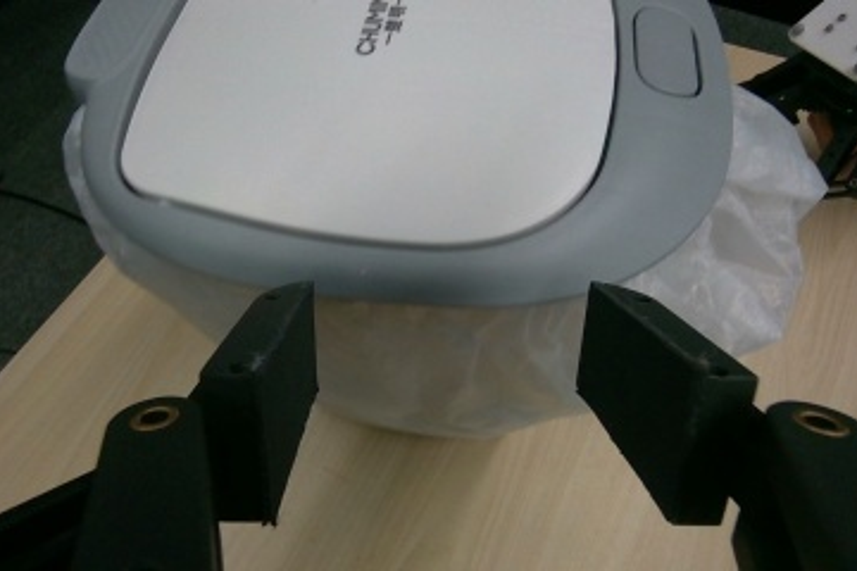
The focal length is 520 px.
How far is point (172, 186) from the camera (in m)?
0.15
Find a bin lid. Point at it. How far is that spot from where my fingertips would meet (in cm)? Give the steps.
Where the fingertips would meet: pixel (448, 320), depth ≈ 11.4 cm
Bin lid: pixel (391, 122), depth ≈ 15.3 cm
Ahead = object depth - fingertip depth = 15.3 - 11.4 = 3.9 cm
Right of the fingertips ≈ -1.3 cm
Down from the fingertips ≈ -5.6 cm
Straight-line distance = sqrt(ahead^2 + right^2 + down^2) = sqrt(3.9^2 + (-1.3)^2 + (-5.6)^2) = 6.9 cm
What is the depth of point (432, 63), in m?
0.16
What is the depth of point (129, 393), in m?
0.38
